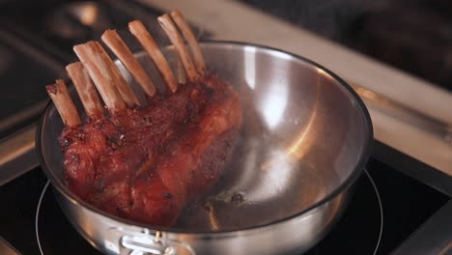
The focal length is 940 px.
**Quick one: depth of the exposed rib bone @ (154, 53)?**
About 77.0 cm

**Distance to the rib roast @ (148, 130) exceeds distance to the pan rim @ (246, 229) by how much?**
About 9.9 cm

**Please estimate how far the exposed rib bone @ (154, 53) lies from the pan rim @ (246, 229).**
About 20.8 cm

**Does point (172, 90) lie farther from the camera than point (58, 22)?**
No

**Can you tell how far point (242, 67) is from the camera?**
About 82.6 cm

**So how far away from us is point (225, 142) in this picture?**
About 77.8 cm

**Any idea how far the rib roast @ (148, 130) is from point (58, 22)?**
About 33.5 cm

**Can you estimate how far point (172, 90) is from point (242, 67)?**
About 7.8 cm

